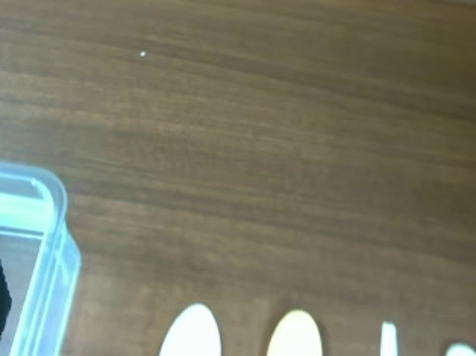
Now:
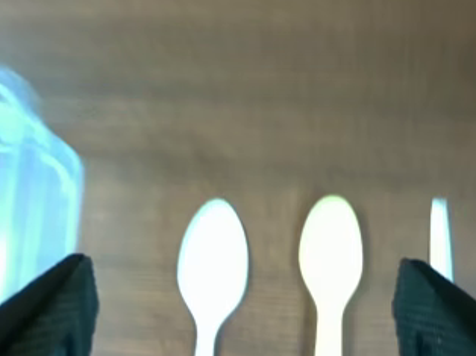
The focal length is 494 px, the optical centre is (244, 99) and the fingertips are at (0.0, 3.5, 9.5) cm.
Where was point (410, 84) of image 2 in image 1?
[370, 214]
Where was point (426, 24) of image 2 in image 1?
[385, 167]
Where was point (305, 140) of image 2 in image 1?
[279, 255]
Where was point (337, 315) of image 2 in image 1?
out of view
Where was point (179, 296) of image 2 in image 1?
out of view
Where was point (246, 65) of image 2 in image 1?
[233, 184]
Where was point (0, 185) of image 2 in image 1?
[7, 270]
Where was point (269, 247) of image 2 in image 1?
[240, 353]
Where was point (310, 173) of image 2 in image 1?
[280, 287]
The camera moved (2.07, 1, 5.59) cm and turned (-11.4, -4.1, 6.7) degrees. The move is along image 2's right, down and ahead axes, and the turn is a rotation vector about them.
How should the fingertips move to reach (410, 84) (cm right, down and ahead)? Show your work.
Match in image 1: (370, 214)
Lens distortion: small, but the shift is too small to rely on once the turn is undone
Estimated depth ≈ 30.3 cm
Right of the camera = (x − centre x) × depth ÷ focal length = (410 − 244) × 30.3 ÷ 494 = 10.2 cm
Down from the camera = (y − centre y) × depth ÷ focal length = (84 − 99) × 30.3 ÷ 494 = -0.9 cm
From the fingertips = (right, down, depth) − fingertips = (10.2, -0.9, 30.3) − (0.0, 3.5, 9.5) = (10.2, -4.4, 20.8) cm
If I closed now, would that point be between the fingertips? no
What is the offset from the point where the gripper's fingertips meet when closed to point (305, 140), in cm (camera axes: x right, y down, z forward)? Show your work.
Match in image 1: (279, 255)
Lens distortion: small
With the camera's turn undone = (279, 255) rotated by (11.4, 4.1, -6.7) degrees = (324, 146)
Parallax in x = 324 − 305 = 19 px
Pixels from centre = 324 − 244 = 80 px
Depth = (focal length × move right − pixels from centre × move ahead) ÷ parallax = (494 × 2.07 − 80 × 5.59) ÷ 19 = (1022.58 − 447.2) ÷ 19 = 575.38 ÷ 19 = 30.3 cm
Right of the camera = (x − centre x) × depth ÷ focal length = (305 − 244) × 30.3 ÷ 494 = 3.7 cm
Down from the camera = (y − centre y) × depth ÷ focal length = (140 − 99) × 30.3 ÷ 494 = 2.5 cm
From the fingertips = (right, down, depth) − fingertips = (3.7, 2.5, 30.3) − (0.0, 3.5, 9.5) = (3.7, -1.0, 20.8) cm
If I closed now, would that point be between the fingertips? no
